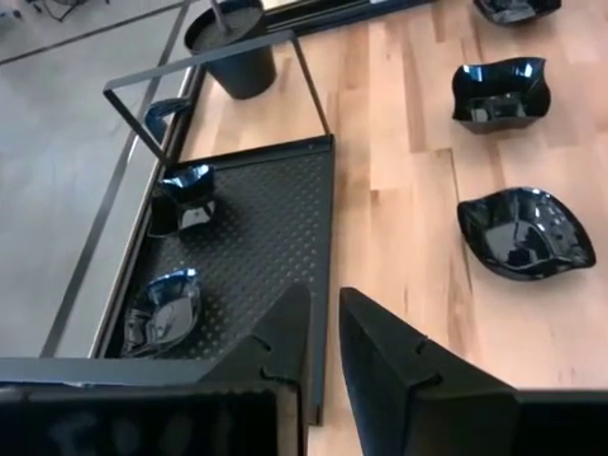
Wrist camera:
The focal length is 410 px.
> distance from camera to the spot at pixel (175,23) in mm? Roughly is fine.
2735 millimetres
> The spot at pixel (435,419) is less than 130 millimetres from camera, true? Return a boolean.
true
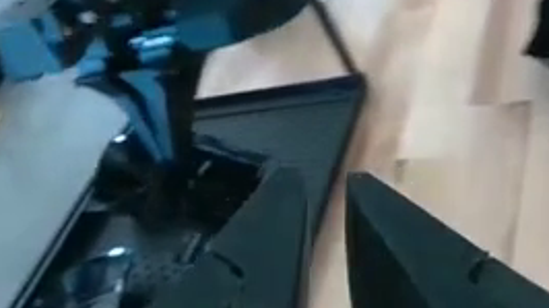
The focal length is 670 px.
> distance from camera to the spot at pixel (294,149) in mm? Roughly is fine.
522 millimetres
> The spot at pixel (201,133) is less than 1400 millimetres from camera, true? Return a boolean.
true
